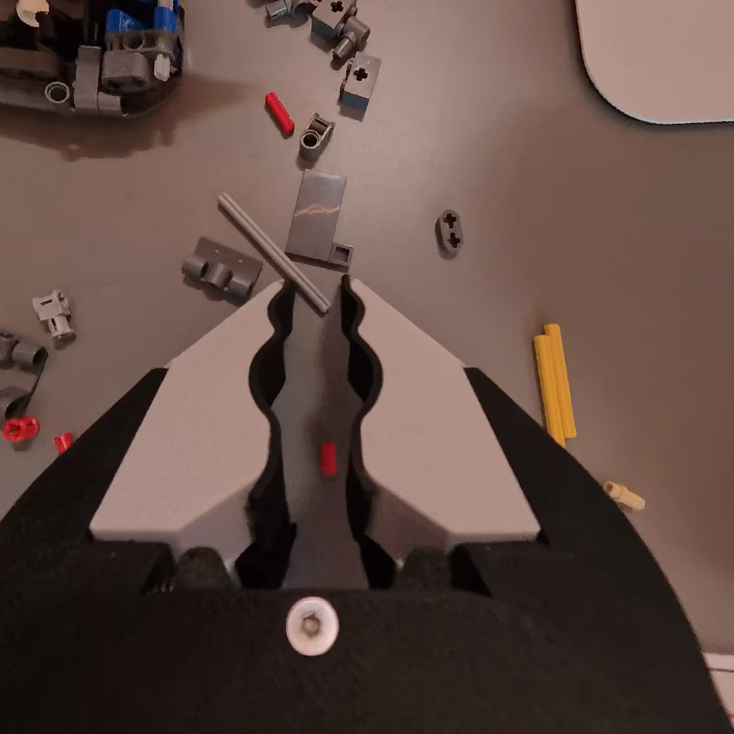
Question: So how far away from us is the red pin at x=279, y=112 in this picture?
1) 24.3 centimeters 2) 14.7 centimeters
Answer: 2

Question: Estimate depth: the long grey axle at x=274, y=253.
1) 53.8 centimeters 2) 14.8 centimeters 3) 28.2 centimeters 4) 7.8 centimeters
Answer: 2

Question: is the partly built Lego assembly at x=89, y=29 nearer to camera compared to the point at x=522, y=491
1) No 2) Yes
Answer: 1

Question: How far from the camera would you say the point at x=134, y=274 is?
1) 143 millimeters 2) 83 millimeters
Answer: 1

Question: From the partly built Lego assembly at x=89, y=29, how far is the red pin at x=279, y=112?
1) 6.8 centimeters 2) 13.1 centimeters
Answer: 1

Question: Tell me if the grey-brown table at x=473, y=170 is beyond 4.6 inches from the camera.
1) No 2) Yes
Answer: 2

